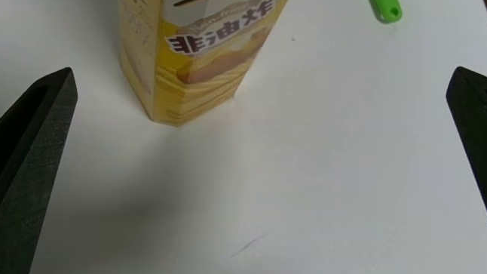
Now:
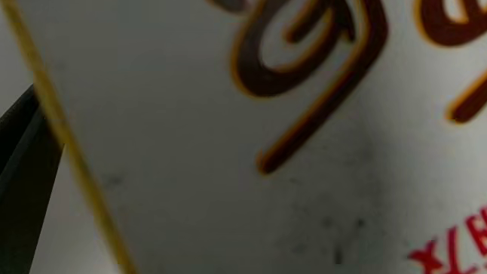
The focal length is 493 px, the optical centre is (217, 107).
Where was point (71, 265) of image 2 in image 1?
[102, 136]
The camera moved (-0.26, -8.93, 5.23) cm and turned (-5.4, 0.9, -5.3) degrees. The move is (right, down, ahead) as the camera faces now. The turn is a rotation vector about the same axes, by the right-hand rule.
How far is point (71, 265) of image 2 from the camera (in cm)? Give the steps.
Match in image 1: (102, 136)
Lens distortion: small
Corrected for the turn = (102, 136) rotated by (5.4, -0.9, 5.3) degrees = (94, 78)
Disparity in y = 78 - 265 = -187 px
Pixels from centre = 78 - 107 = -29 px
Depth = (focal length * move down - pixels from centre * move ahead) / disparity = (493 * (-8.93) - (-29) * 5.23) / (-187) = (-4402.49 - (-151.67)) / (-187) = -4250.82 / (-187) = 22.7 cm
